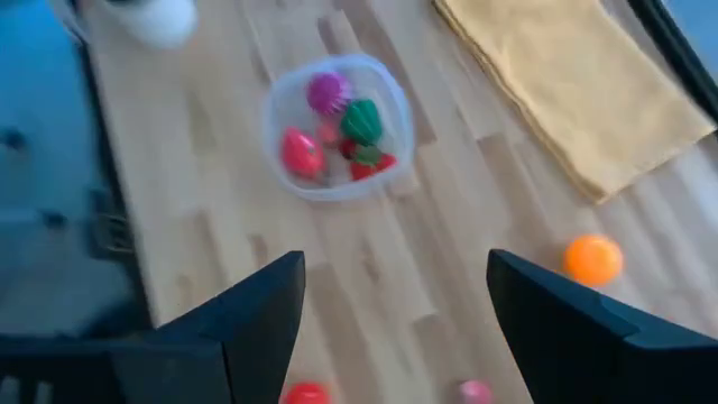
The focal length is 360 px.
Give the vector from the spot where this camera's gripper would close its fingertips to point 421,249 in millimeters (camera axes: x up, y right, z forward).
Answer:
(-36, 62, 335)

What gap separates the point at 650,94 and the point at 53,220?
799 mm

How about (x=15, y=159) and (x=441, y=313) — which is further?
(x=15, y=159)

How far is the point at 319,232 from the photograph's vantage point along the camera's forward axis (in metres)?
0.454

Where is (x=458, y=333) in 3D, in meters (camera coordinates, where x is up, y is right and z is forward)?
(-0.148, 0.111, 0.419)

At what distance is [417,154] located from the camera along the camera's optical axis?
0.473 m

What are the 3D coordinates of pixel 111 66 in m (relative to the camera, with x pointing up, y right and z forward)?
(0.202, -0.366, 0.530)

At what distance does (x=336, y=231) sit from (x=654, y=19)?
20.79 inches

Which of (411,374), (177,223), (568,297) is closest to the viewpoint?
(568,297)

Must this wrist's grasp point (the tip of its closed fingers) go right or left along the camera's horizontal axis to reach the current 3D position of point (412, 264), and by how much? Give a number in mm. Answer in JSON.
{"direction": "right", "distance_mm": 50}

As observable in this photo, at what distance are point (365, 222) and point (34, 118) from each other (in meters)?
0.498

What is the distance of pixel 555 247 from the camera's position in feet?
1.435

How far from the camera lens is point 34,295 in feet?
1.499

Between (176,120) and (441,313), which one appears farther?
(176,120)

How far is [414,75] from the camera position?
500 millimetres

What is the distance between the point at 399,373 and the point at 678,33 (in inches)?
23.02

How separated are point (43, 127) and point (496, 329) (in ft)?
2.175

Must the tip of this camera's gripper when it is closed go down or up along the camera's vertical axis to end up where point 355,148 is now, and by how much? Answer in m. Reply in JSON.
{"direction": "up", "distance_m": 0.090}

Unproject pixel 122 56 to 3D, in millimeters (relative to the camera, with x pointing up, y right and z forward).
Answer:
(218, -352, 533)

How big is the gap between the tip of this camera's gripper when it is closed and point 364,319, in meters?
0.339

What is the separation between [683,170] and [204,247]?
23.95 inches

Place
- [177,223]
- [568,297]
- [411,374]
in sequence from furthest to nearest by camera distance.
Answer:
[177,223] → [411,374] → [568,297]

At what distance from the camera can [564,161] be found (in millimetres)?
457

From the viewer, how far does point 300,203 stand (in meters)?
0.464

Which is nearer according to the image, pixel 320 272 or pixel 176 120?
pixel 320 272

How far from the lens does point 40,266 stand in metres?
0.462

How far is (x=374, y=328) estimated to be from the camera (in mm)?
425
